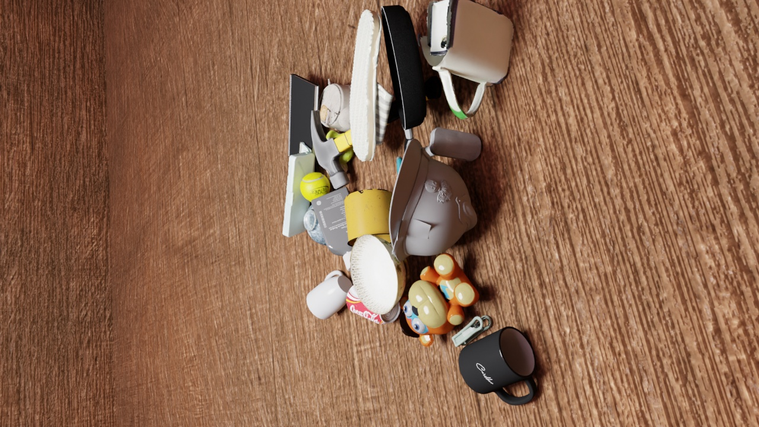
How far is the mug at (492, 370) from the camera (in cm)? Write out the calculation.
Edges: (458, 364), (535, 364)
Physical span ≈ 11.7 cm
Span in pixels = 535 − 458 = 77 px
Focal length ≈ 540 px
Depth = focal length × physical span ÷ span in pixels = 540 × 11.7 ÷ 77 = 82.1 cm
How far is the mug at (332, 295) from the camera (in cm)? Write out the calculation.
Edges: (311, 313), (348, 278)
Physical span ≈ 11.1 cm
Span in pixels = √((348 − 311)² + (313 − 278)²) = 51 px
Depth = focal length × physical span ÷ span in pixels = 540 × 11.1 ÷ 51 = 117.5 cm
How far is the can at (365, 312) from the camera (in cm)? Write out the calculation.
Edges: (345, 298), (398, 317)
Physical span ≈ 11.0 cm
Span in pixels = √((398 − 345)² + (317 − 298)²) = 56 px
Depth = focal length × physical span ÷ span in pixels = 540 × 11.0 ÷ 56 = 106.1 cm
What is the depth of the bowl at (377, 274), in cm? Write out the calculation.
Edges: (377, 236), (377, 314)
Physical span ≈ 14.4 cm
Span in pixels = 314 − 236 = 78 px
Depth = focal length × physical span ÷ span in pixels = 540 × 14.4 ÷ 78 = 99.7 cm
